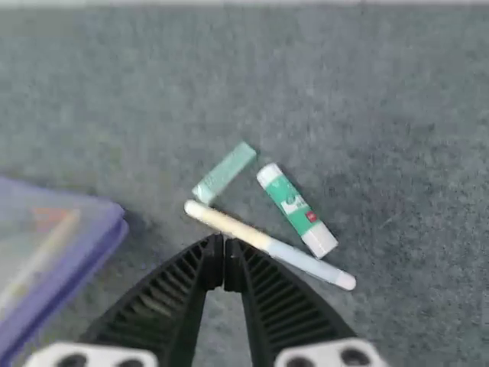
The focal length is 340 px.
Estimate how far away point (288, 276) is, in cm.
10.7
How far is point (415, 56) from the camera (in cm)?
35.6
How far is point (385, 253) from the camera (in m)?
0.279
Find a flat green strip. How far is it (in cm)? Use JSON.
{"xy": [224, 172], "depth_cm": 30.0}
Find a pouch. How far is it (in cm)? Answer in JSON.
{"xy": [53, 245], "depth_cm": 27.6}
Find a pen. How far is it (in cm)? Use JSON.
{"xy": [267, 243], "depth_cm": 27.2}
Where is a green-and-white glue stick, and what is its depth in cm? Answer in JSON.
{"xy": [296, 208], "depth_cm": 27.2}
